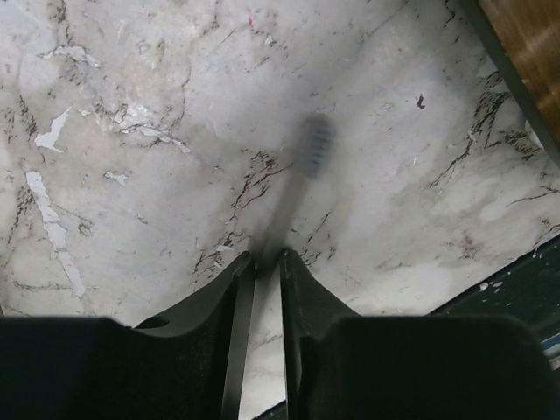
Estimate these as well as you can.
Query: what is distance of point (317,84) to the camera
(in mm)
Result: 115 mm
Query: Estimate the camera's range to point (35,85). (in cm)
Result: 11.3 cm
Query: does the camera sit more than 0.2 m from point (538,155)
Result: No
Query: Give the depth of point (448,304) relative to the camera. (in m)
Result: 0.169 m
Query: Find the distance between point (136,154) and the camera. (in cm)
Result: 12.6 cm
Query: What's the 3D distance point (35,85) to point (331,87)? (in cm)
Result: 9.9 cm
